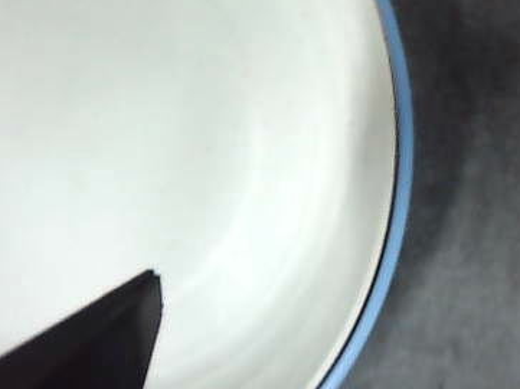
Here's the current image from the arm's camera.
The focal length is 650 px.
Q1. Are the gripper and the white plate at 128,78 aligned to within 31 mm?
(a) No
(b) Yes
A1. (a)

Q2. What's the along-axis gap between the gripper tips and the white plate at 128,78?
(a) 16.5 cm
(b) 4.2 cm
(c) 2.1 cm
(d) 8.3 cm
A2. (d)

